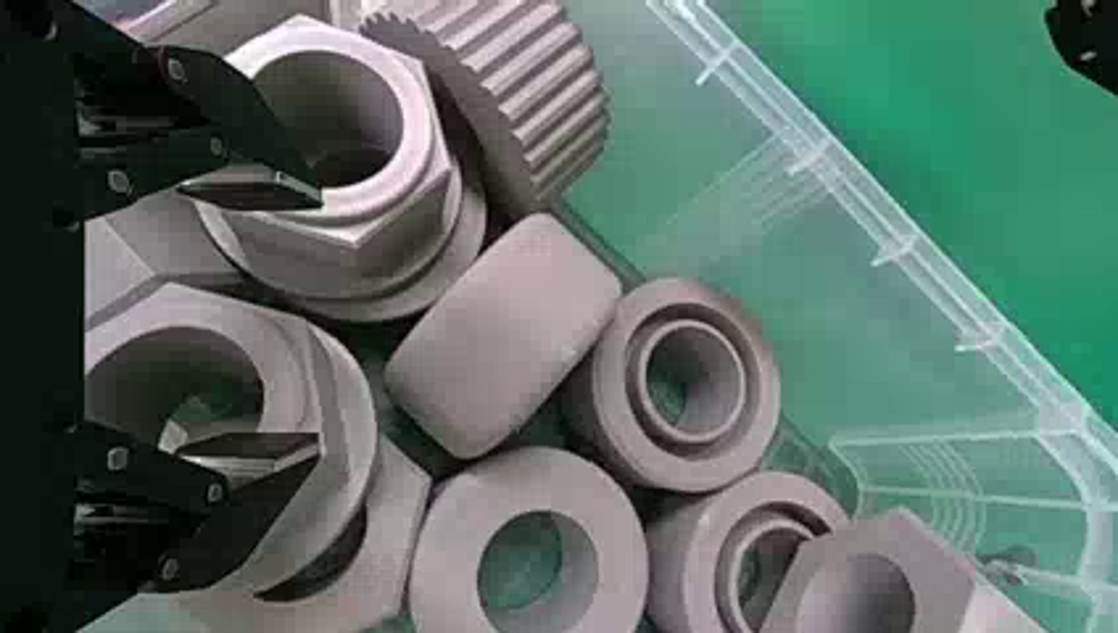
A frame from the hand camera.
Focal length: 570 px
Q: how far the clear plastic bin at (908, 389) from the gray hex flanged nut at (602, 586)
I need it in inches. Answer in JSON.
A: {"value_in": 6.3}
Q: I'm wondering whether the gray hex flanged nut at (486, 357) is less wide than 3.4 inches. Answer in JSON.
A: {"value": true}
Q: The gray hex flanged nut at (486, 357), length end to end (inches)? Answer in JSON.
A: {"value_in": 3.5}
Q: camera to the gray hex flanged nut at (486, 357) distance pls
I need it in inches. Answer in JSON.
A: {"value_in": 7.9}
